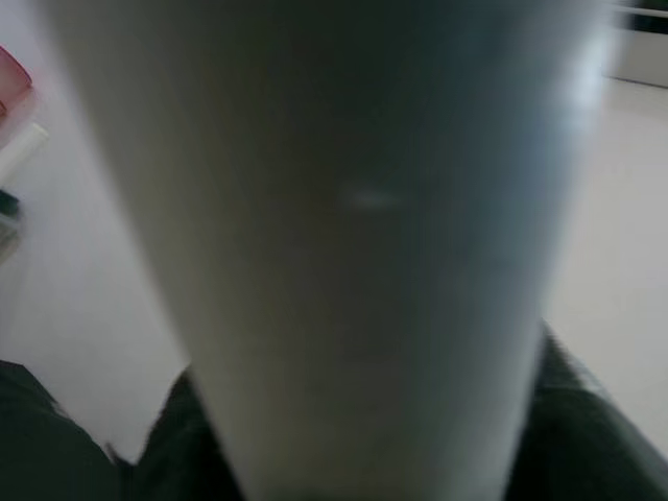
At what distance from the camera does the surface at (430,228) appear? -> 7.4cm.
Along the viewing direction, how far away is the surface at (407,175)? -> 7.1cm.
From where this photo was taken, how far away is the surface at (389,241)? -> 7.3cm.
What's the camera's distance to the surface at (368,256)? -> 7.3cm.
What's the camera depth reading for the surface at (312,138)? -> 6.8cm.
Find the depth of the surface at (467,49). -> 6.8cm.
